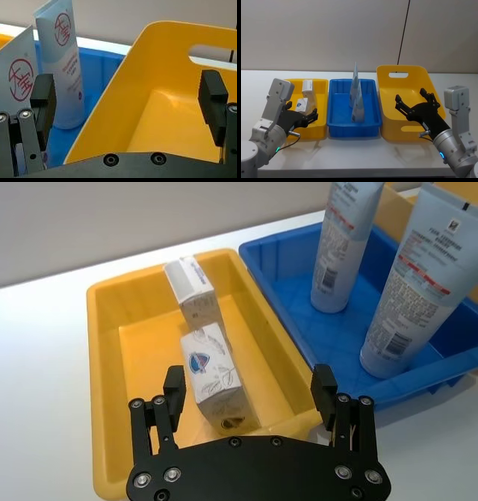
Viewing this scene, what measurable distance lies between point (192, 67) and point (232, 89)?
0.191 feet

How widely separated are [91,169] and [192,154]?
0.30 metres

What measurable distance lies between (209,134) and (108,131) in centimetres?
15.2

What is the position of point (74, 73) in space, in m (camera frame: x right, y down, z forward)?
(-0.052, -0.020, 0.404)

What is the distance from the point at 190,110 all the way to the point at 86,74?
0.15 metres

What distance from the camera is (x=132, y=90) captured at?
40.4 centimetres

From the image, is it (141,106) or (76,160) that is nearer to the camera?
(76,160)

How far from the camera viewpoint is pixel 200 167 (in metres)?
0.12

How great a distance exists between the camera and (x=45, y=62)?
14.47 inches

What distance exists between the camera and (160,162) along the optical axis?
126 millimetres

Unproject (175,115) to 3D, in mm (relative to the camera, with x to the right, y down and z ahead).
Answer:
(75, 33, 450)

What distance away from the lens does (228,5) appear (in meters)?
0.50

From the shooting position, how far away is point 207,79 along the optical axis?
0.18 metres

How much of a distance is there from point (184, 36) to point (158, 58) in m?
0.05

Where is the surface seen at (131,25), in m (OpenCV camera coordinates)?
(0.023, -0.113, 0.584)

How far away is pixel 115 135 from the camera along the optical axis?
0.36 metres

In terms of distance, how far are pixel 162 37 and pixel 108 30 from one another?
196 millimetres

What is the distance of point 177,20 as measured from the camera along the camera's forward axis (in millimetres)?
545

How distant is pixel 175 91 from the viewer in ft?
1.56
